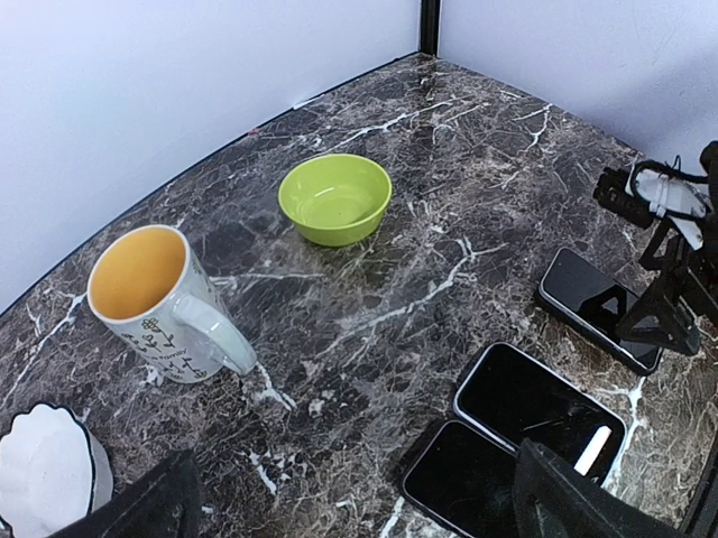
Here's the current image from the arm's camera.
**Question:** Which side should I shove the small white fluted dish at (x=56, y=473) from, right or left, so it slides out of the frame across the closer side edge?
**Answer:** Right.

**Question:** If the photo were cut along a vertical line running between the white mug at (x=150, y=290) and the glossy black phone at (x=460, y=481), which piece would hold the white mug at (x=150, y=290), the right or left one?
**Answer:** Left.

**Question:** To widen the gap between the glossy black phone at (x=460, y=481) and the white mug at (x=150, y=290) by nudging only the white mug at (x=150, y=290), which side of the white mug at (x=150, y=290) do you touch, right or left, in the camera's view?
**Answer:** Right.

